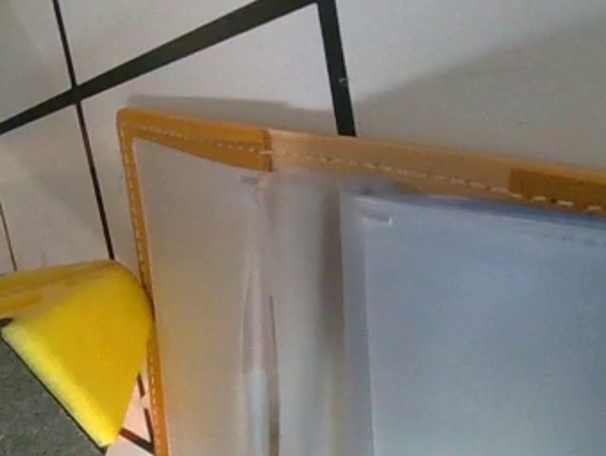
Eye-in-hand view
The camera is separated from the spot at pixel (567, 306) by 8.2 centimeters.
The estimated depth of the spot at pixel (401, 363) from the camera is 10.6 centimeters.
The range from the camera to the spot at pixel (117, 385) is 14.9 centimeters.
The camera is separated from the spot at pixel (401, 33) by 9.3 centimeters.
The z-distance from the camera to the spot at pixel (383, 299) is 10.6 centimeters.
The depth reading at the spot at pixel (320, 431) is 12.6 centimeters.
